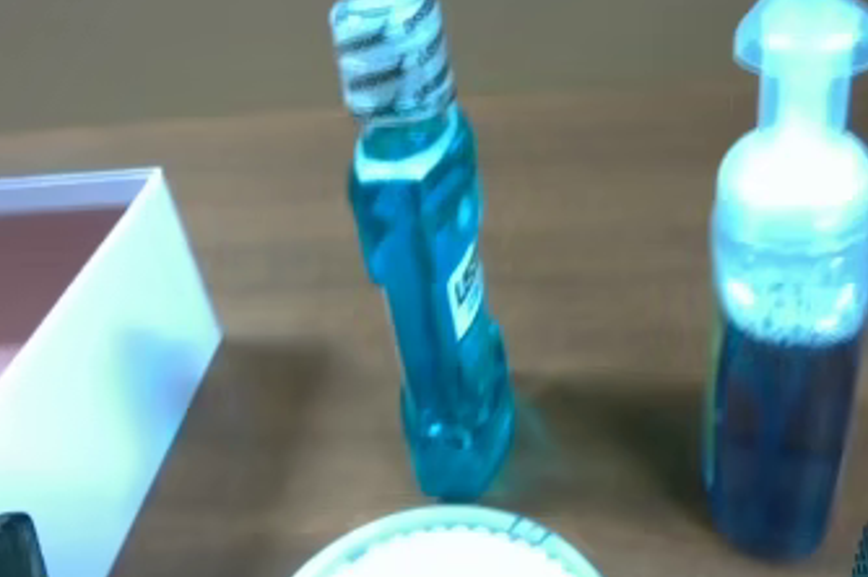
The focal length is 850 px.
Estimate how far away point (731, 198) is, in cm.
22.9
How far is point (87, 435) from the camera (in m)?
0.286
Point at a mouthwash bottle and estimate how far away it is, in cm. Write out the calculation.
Pixel: (417, 196)
Edges: (361, 253), (477, 234)
Span in the image = √((477 - 361)² + (253 - 234)²) = 118 px
Actual span ≈ 3.5 cm
Depth = focal length × actual span / span in the image = 850 × 3.5 / 118 = 25.2 cm
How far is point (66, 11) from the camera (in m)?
0.598
